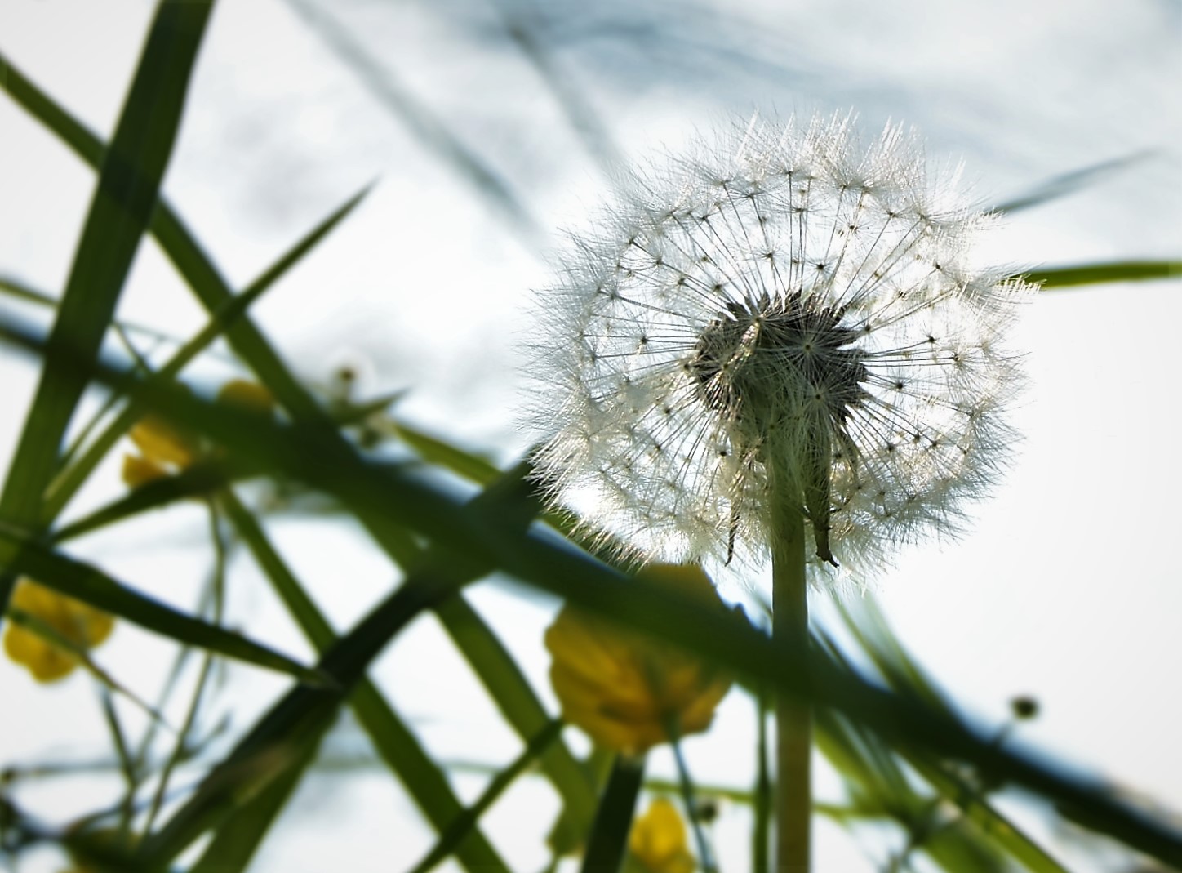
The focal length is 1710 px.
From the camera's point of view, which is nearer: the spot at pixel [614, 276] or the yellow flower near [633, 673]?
The yellow flower near [633, 673]
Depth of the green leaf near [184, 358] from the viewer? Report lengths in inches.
~7.9 inches
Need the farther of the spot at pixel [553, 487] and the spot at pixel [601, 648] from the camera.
The spot at pixel [553, 487]
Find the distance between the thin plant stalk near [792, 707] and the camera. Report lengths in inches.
~6.5 inches
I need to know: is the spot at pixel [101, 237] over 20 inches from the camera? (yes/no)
No
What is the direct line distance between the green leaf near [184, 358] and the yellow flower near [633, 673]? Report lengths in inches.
~2.7 inches
